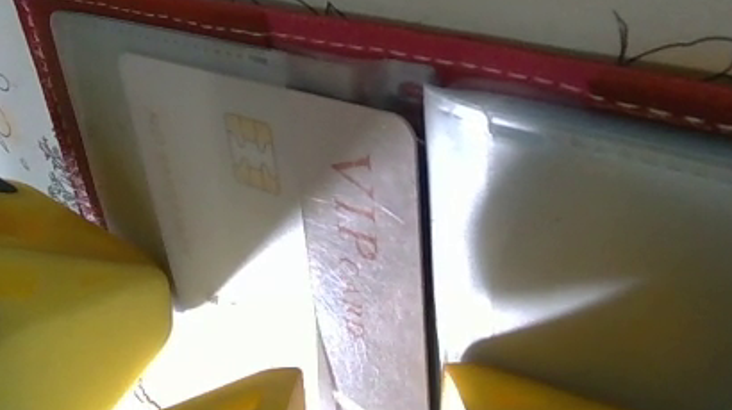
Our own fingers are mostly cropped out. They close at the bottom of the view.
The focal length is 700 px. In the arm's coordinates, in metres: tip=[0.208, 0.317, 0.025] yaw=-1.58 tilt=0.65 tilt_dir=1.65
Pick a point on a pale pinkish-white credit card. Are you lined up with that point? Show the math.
Pale pinkish-white credit card: at (282, 188)
Going straight down, the gripper lands at: (403, 366)
Gap right in the image ≈ -0.020 m
Gap up in the image ≈ 0.023 m
Image right, in the arm's axes = (cos(yaw), sin(yaw)) = (cos(-1.58), sin(-1.58)) = (-0.009, -1.000)
Image up, in the arm's axes = (-sin(yaw), cos(yaw)) = (1.000, -0.009)
Move = gap right × image right + gap up × image up = -0.020 × (-0.009, -1.000) + 0.023 × (1.000, -0.009) = (0.023, 0.020) m
New position = tip + move = (0.208, 0.317) + (0.023, 0.020) = (0.231, 0.337) m
Distance to move = √(0.023² + 0.020²) = 0.030 m
Lined up (within 0.02 m)? 0.030 ≥ 0.02, so no
